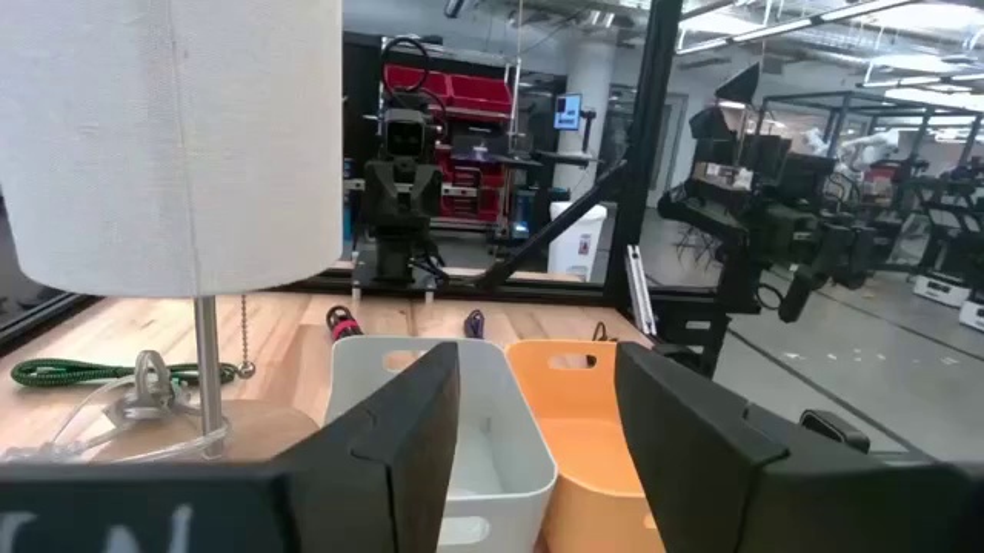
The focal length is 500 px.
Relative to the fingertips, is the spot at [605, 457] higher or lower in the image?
The spot at [605, 457] is lower in the image.
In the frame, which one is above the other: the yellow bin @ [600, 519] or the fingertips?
In the frame, the fingertips are above the yellow bin @ [600, 519].
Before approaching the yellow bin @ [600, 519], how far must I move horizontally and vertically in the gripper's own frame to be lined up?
Move 48 millimetres right and 167 millimetres down.
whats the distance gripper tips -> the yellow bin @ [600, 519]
Close to 211 millimetres.
